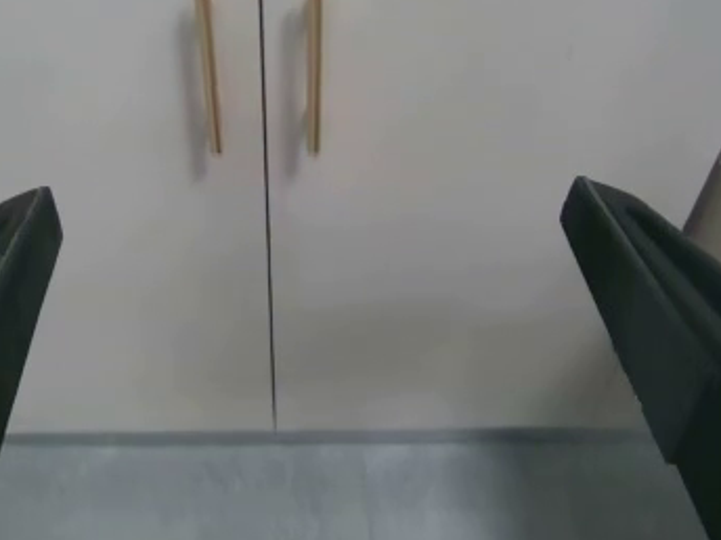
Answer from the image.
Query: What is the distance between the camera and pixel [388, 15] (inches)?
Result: Pixel [388, 15] sits about 20.1 inches away.
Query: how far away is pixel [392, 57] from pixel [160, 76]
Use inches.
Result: The distance is about 7.2 inches.
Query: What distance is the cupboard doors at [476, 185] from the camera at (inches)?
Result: I'd say 25.2 inches.
